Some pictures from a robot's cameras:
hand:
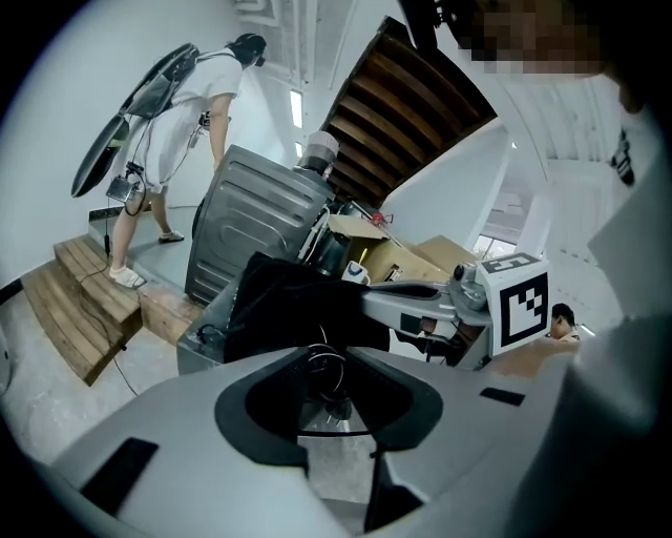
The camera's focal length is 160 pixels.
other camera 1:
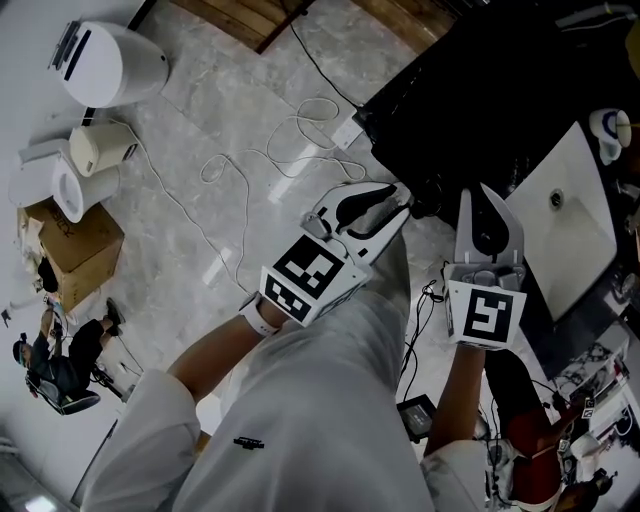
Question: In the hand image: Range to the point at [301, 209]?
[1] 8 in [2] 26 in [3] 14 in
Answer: 2

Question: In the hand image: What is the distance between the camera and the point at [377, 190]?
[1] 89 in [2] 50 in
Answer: 1

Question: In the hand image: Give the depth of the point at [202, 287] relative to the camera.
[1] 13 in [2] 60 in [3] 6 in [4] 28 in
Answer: 4

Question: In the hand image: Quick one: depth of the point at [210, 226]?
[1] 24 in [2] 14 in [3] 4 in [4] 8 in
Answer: 1

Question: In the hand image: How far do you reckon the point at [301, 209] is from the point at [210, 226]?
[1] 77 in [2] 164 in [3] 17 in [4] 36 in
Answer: 3

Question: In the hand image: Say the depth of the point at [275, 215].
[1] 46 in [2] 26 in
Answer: 2

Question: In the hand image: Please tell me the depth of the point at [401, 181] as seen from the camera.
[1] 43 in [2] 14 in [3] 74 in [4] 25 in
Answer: 3

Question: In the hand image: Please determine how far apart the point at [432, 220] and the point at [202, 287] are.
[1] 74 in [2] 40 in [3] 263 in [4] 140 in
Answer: 1

